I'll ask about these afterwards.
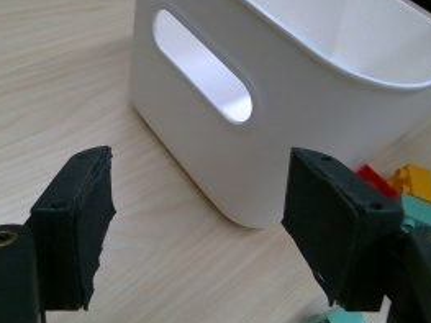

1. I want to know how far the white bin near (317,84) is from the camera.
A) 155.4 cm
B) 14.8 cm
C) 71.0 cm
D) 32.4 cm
B)
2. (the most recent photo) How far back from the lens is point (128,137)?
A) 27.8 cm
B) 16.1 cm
A)
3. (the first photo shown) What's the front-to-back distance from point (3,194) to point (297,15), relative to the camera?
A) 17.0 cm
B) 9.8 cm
A)
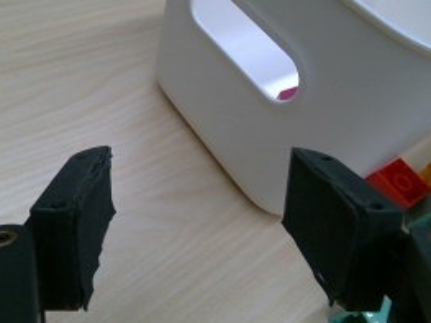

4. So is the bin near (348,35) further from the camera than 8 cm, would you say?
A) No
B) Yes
B)
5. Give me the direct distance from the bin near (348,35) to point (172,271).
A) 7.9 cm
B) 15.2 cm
B)
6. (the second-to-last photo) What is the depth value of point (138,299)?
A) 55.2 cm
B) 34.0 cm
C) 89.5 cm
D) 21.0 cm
D)
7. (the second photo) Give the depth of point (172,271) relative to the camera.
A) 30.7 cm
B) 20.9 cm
B)
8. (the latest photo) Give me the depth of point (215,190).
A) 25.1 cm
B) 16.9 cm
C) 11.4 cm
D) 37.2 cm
A)
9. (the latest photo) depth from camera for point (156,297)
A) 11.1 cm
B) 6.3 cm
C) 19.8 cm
C)
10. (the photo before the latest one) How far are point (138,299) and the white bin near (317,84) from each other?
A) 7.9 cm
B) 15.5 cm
B)
